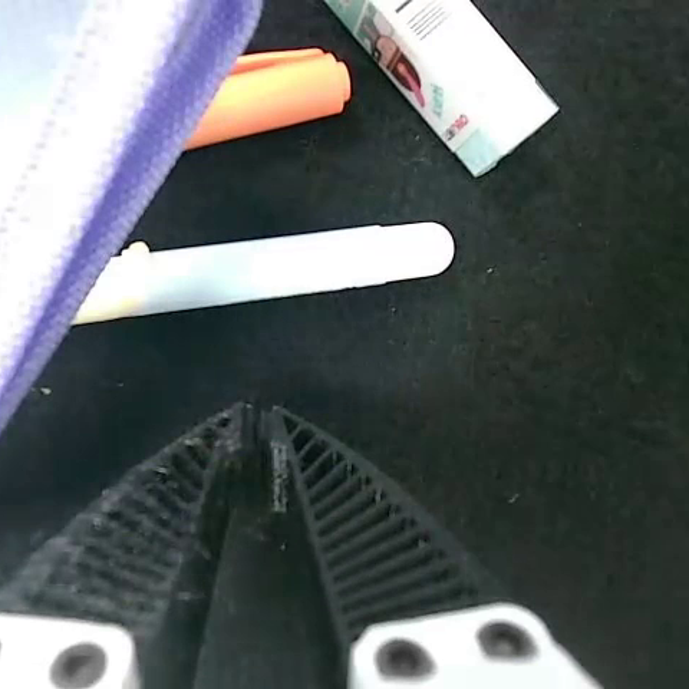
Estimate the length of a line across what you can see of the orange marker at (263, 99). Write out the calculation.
Actual span ≈ 1.6 cm
Edges: (253, 54), (271, 129)
Apparent span = √((271 − 253)² + (129 − 54)²) = 77 px
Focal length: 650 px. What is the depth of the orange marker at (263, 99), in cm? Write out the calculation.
Depth = focal length × actual span / apparent span = 650 × 1.6 / 77 = 13.5 cm
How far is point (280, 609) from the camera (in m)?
0.15
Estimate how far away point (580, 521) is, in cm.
15.9
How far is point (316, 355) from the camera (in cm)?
15.4
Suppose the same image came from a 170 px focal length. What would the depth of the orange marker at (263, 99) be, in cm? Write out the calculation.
Depth = focal length × actual span / apparent span = 170 × 1.6 / 77 = 3.5 cm
